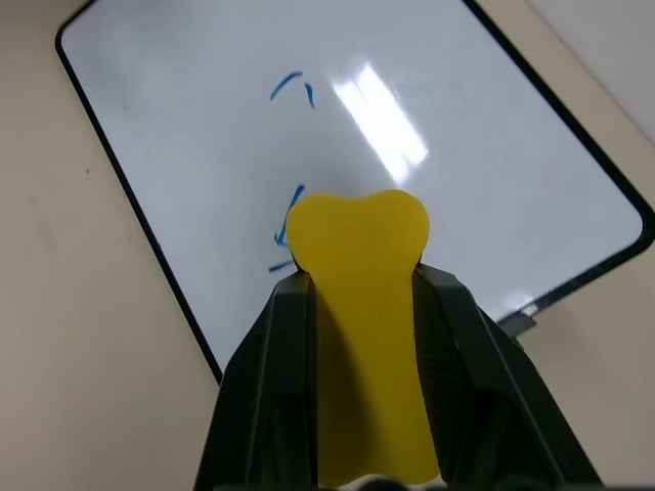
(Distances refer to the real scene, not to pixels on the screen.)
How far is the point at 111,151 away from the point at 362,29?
159 mm

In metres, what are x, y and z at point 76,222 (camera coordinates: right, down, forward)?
(-0.141, -0.013, 0.230)

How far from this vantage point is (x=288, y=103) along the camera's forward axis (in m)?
0.212

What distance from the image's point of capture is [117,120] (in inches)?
9.46

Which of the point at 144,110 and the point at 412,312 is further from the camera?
the point at 144,110

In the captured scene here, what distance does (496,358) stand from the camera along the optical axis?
6.5 cm

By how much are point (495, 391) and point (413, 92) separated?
16.6cm

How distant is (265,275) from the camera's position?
20.9 cm

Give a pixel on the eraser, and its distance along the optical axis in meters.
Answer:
(360, 307), 0.094 meters

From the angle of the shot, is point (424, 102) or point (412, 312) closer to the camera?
point (412, 312)

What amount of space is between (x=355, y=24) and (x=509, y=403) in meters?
0.201

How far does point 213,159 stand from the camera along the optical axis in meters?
0.222

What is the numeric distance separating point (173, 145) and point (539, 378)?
0.219 m

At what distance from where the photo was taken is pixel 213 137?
22.2 centimetres

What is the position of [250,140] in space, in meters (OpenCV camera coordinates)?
(-0.039, -0.056, 0.216)

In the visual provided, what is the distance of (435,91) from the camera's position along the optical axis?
19.2 centimetres

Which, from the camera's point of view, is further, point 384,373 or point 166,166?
point 166,166

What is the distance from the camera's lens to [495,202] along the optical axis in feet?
0.588
